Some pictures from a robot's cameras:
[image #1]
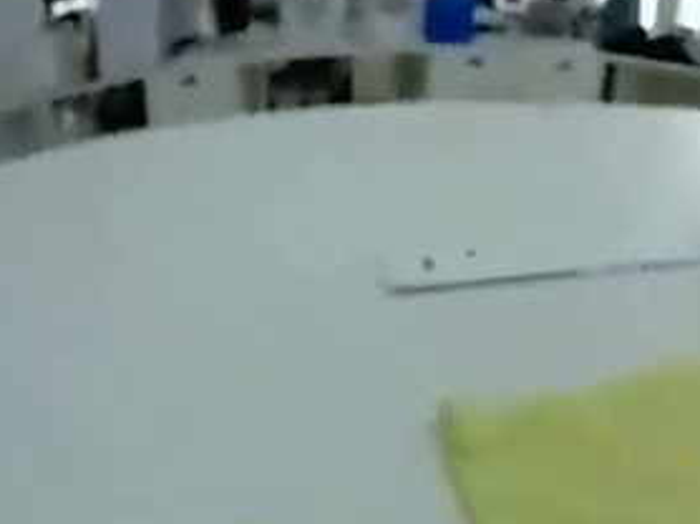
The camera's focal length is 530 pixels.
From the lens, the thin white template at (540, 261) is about thirty-five centimetres away.
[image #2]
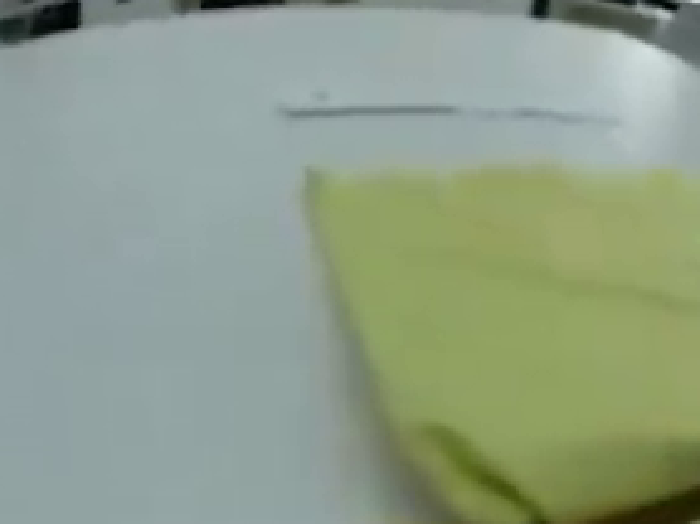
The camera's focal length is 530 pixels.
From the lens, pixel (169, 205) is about twenty-seven centimetres away.
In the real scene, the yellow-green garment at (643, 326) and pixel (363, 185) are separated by sixteen centimetres, point to point.
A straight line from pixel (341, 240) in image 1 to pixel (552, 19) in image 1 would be four hundred twenty-six centimetres long.
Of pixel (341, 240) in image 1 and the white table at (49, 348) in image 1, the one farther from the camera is pixel (341, 240) in image 1.
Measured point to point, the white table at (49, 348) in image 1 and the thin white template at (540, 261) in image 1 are thirty-four centimetres apart.
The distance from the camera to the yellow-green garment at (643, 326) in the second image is seventeen centimetres.
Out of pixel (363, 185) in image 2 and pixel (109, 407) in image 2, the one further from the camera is pixel (363, 185) in image 2.
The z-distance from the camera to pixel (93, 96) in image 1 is two hundred fifteen centimetres.
